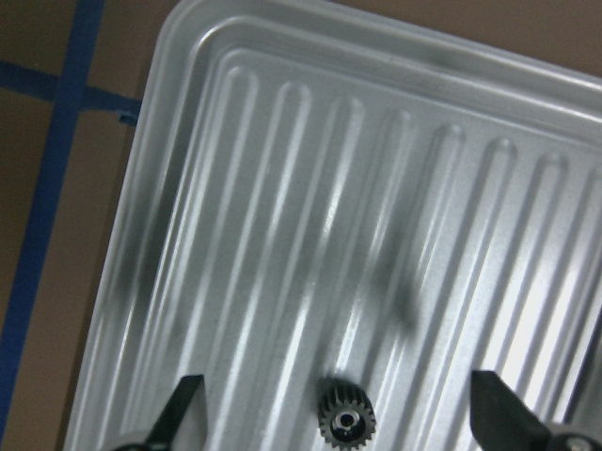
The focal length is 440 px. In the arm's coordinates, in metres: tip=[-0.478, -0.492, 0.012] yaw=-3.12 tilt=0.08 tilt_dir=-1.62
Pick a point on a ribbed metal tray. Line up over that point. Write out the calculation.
Ribbed metal tray: pixel (360, 201)
Going straight down, the gripper lands at: (332, 369)
Gap right in the image ≈ 0.012 m
Gap up in the image ≈ 0.066 m
Image right, in the arm's axes = (cos(yaw), sin(yaw)) = (cos(-3.12), sin(-3.12)) = (-1.000, -0.022)
Image up, in the arm's axes = (-sin(yaw), cos(yaw)) = (0.022, -1.000)
Move = gap right × image right + gap up × image up = 0.012 × (-1.000, -0.022) + 0.066 × (0.022, -1.000) = (-0.011, -0.066) m
New position = tip + move = (-0.478, -0.492) + (-0.011, -0.066) = (-0.489, -0.558) m
Length of the move = √((-0.011)² + (-0.066)²) = 0.067 m
Already lined up (within 0.02 m)? 0.067 ≥ 0.02, so no
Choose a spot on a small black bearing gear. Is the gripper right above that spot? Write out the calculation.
Small black bearing gear: pixel (345, 412)
Going straight down, the gripper lands at: (332, 369)
Gap right in the image ≈ 0.005 m
Gap up in the image ≈ -0.015 m
Image right, in the arm's axes = (cos(yaw), sin(yaw)) = (cos(-3.12), sin(-3.12)) = (-1.000, -0.022)
Image up, in the arm's axes = (-sin(yaw), cos(yaw)) = (0.022, -1.000)
Move = gap right × image right + gap up × image up = 0.005 × (-1.000, -0.022) + (-0.015) × (0.022, -1.000) = (-0.005, 0.015) m
New position = tip + move = (-0.478, -0.492) + (-0.005, 0.015) = (-0.483, -0.477) m
Length of the move = √((-0.005)² + 0.015²) = 0.016 m
Lined up (within 0.02 m)? 0.016 < 0.02, so yes
